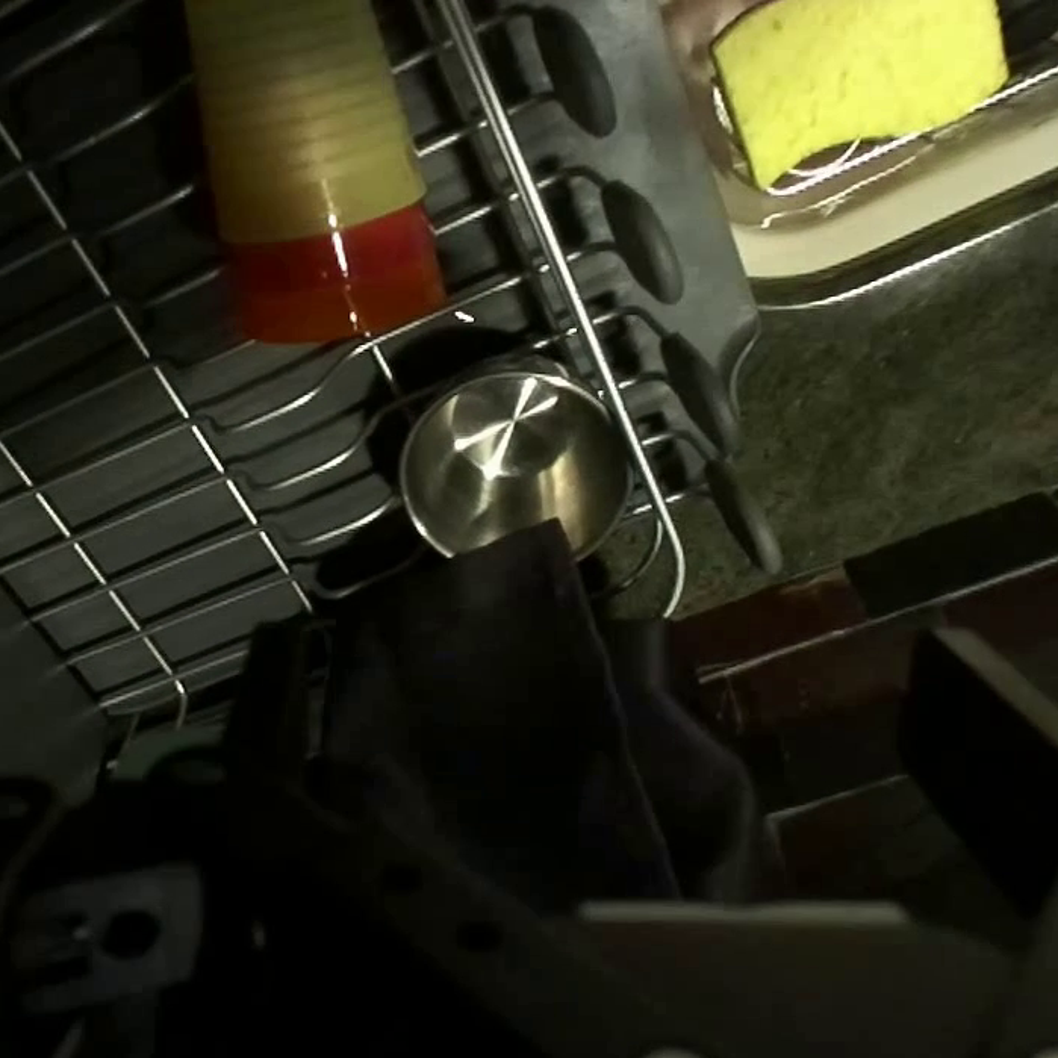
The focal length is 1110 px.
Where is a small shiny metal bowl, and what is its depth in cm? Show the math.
Position in the image: (515, 463)
Opposite edges: (401, 457), (628, 457)
Apparent size = 628 − 401 = 227 px
Actual size ≈ 9.0 cm
Distance = focal length × actual size / apparent size = 1110 × 9.0 / 227 = 44.0 cm
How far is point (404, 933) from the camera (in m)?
0.08
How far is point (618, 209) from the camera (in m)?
0.37
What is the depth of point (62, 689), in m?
0.56
